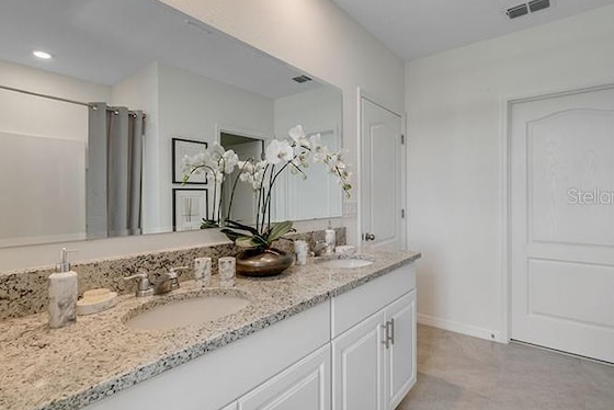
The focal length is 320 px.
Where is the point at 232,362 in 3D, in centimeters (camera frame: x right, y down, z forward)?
(-19, 41, 86)

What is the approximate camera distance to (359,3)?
2.20m

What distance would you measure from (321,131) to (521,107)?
176 centimetres

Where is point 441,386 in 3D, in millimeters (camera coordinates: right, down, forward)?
(857, 1154, 2104)

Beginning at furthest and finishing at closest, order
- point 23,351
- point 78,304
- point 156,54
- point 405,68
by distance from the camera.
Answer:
point 405,68
point 156,54
point 78,304
point 23,351

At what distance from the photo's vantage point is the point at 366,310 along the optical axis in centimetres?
145

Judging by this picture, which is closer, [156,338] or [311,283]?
[156,338]

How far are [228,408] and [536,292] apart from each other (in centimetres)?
271

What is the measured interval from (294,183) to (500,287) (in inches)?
80.4

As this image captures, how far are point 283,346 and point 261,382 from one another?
115 millimetres

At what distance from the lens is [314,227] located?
6.77ft

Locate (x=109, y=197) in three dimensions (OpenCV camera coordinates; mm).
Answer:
(-691, -26, 1125)

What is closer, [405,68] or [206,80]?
[206,80]

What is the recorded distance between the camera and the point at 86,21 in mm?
1064

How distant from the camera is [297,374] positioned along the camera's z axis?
1.06m

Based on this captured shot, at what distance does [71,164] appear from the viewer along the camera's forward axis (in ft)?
3.37

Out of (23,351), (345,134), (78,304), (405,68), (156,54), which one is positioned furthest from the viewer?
(405,68)

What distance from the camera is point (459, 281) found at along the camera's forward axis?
115 inches

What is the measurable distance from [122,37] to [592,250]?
3187 mm

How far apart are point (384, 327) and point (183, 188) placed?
3.71 ft

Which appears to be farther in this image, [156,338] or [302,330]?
[302,330]

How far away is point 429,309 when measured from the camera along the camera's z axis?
3.10 meters

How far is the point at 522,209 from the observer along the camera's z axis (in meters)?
2.65
